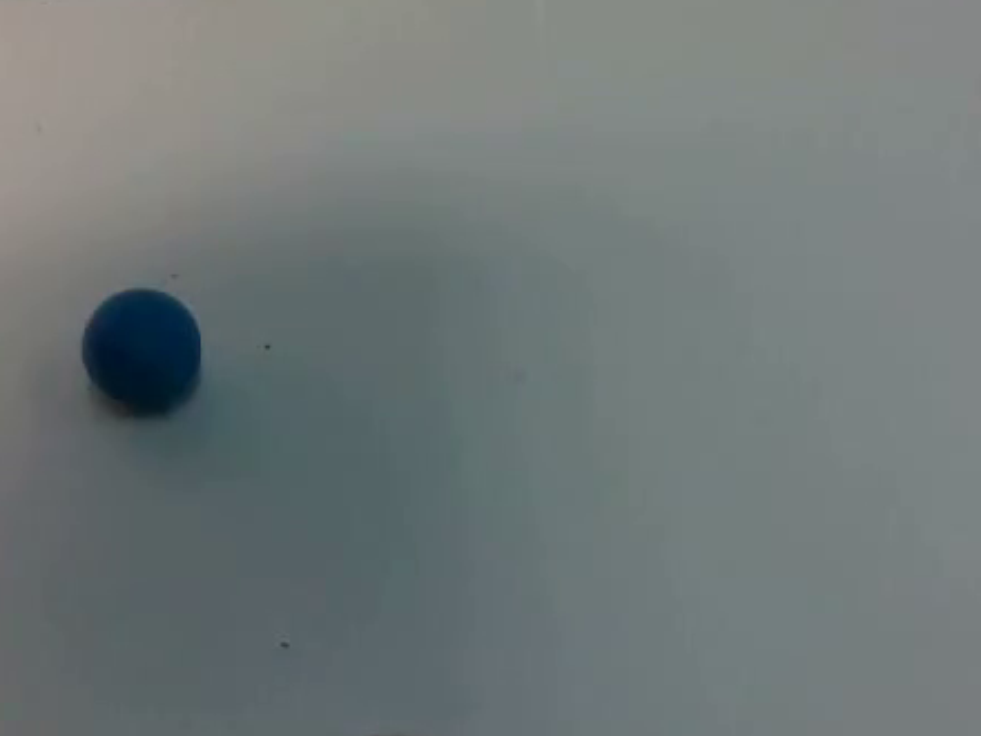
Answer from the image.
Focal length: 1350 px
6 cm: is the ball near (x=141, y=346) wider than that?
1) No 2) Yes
1) No
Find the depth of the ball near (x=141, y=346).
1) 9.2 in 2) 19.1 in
2) 19.1 in
